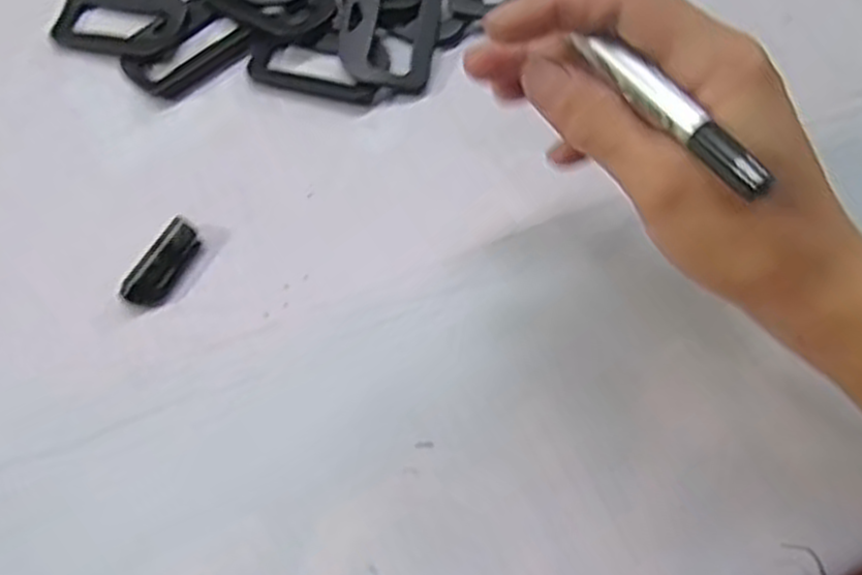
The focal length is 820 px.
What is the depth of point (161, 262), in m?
0.324
